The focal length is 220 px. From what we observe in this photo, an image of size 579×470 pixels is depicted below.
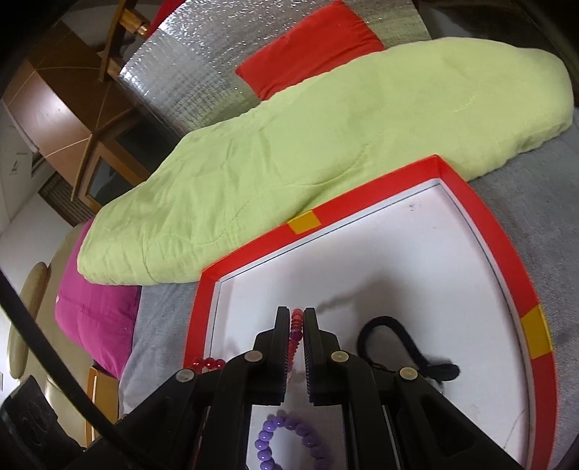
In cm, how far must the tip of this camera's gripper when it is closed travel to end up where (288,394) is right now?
6.3

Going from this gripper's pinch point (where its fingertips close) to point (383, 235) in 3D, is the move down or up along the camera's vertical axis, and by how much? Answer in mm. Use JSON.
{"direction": "up", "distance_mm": 51}

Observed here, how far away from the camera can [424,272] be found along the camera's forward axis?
0.415ft

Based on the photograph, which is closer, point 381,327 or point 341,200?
point 381,327

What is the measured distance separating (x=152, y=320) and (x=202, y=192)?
0.807 feet

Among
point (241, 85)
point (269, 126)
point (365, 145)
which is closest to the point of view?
point (365, 145)

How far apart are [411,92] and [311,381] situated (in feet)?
0.782

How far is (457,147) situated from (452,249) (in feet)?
0.289

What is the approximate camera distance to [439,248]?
12.7 cm

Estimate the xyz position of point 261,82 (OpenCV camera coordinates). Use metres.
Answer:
(-0.096, -0.518, 0.516)

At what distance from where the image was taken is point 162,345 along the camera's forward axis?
27.0 cm

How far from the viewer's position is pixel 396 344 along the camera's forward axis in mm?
114

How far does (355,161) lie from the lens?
0.567 feet

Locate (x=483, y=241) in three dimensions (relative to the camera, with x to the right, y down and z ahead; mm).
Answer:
(123, -9, 105)

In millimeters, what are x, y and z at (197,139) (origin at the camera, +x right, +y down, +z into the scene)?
(-221, -264, 427)

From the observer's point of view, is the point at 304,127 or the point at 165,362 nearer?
the point at 304,127

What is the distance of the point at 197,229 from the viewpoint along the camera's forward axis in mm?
233

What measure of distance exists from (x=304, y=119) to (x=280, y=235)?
0.397 feet

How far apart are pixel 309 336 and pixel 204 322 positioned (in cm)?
16.8

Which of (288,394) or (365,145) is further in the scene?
(365,145)

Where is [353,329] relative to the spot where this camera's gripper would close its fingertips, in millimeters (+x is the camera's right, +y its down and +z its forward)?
(38, 12, 7)

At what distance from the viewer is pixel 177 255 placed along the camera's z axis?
240 millimetres

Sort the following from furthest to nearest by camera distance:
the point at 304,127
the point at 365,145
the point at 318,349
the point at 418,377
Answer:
the point at 304,127, the point at 365,145, the point at 318,349, the point at 418,377

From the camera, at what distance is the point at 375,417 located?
0.048 metres

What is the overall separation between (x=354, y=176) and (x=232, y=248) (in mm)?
137

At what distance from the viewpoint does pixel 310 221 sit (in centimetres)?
18.7

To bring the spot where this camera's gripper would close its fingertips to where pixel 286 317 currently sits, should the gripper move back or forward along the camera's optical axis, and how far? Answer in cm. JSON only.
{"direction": "back", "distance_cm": 1.9}
